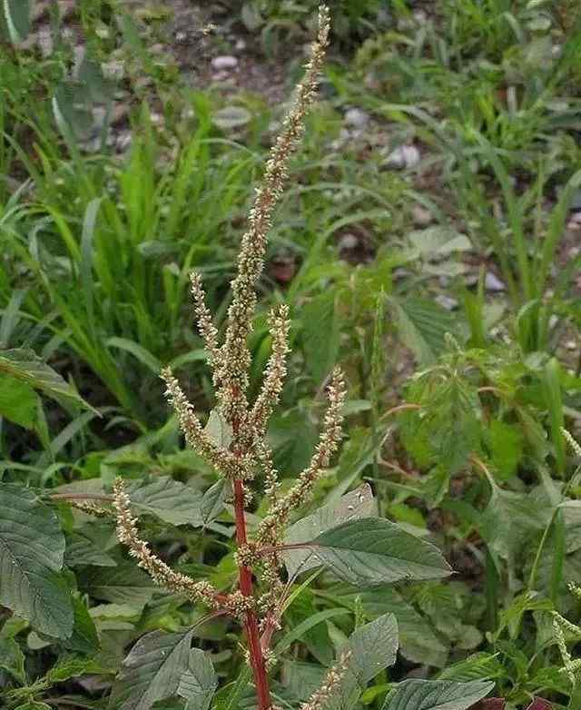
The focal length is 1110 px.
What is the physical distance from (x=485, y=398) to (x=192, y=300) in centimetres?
77

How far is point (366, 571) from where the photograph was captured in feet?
3.46

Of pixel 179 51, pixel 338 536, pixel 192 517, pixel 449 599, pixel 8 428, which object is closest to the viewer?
pixel 338 536

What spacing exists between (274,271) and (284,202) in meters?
0.17

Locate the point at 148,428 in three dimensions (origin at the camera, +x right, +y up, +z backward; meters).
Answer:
(-0.30, -0.15, -2.30)

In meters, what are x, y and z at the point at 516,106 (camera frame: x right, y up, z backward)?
(0.63, 0.69, -3.09)

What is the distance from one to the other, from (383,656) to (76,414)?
47.5 inches

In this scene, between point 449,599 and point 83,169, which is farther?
point 83,169

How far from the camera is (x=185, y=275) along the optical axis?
235 cm

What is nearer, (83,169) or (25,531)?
(25,531)

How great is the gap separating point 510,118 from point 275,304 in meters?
1.10

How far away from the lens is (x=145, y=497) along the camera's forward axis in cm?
139

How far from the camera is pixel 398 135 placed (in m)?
2.94

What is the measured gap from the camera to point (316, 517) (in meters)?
1.21

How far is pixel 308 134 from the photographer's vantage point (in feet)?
9.45

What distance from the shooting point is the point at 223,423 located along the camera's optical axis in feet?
3.76

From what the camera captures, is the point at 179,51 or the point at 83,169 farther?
the point at 179,51

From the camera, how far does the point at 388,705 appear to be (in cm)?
105

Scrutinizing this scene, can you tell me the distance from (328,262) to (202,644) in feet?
3.10

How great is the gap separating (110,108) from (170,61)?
1.14ft

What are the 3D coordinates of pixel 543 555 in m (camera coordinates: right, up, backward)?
(0.37, -0.29, -1.60)

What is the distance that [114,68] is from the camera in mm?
2586

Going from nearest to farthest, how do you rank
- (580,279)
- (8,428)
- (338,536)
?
(338,536) → (8,428) → (580,279)
